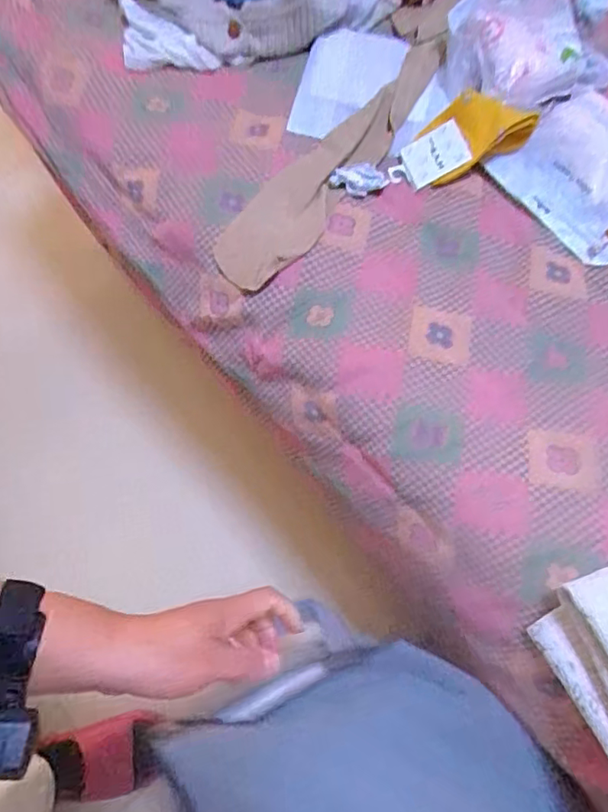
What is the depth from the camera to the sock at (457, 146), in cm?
58.6
